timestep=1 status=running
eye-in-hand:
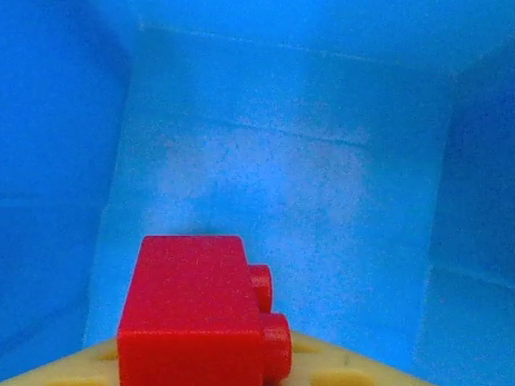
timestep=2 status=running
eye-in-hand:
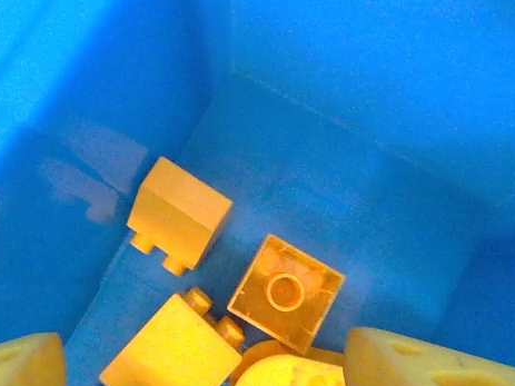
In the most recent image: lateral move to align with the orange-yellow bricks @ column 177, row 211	left: 0.9 centimetres
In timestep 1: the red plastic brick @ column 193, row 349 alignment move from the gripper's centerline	left: 0.2 centimetres, up: 2.9 centimetres
